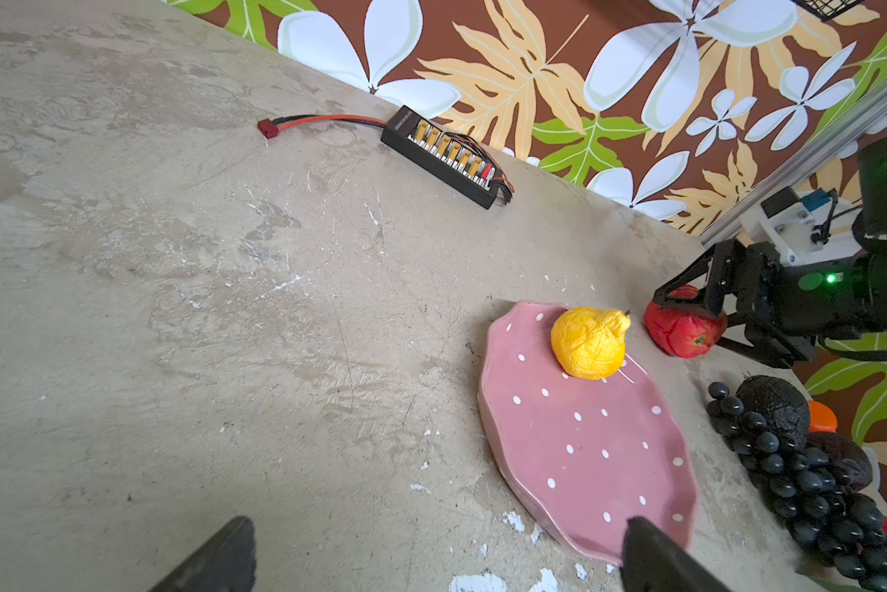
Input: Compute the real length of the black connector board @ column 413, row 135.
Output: 138 millimeters
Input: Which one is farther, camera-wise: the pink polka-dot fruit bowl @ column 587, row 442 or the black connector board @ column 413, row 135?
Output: the black connector board
